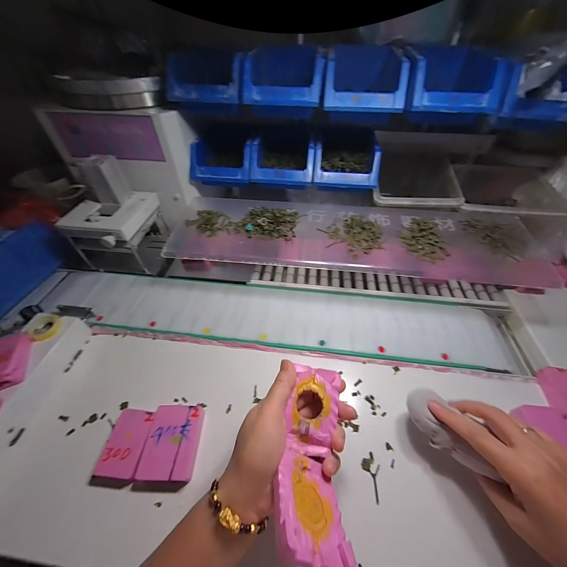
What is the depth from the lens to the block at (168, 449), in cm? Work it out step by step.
Edges: (179, 404), (161, 483)
Actual size parallel to the image plane ≈ 10.0 cm
Size in pixels = √((179 − 161)² + (483 − 404)²) = 81 px
Focal length ≈ 250 px
Depth = focal length × actual size / size in pixels = 250 × 10.0 / 81 = 30.9 cm
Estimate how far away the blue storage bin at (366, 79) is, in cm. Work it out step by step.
Edges: (325, 79), (408, 79)
Actual size parallel to the image plane ≈ 14.5 cm
Size in pixels = 408 − 325 = 83 px
Depth = focal length × actual size / size in pixels = 250 × 14.5 / 83 = 43.7 cm
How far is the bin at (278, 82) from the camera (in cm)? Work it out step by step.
Edges: (241, 80), (323, 80)
Actual size parallel to the image plane ≈ 14.6 cm
Size in pixels = 323 − 241 = 82 px
Depth = focal length × actual size / size in pixels = 250 × 14.6 / 82 = 44.5 cm
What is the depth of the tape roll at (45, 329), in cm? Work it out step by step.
Edges: (25, 328), (61, 328)
Actual size parallel to the image plane ≈ 5.4 cm
Size in pixels = 61 − 25 = 36 px
Depth = focal length × actual size / size in pixels = 250 × 5.4 / 36 = 37.5 cm
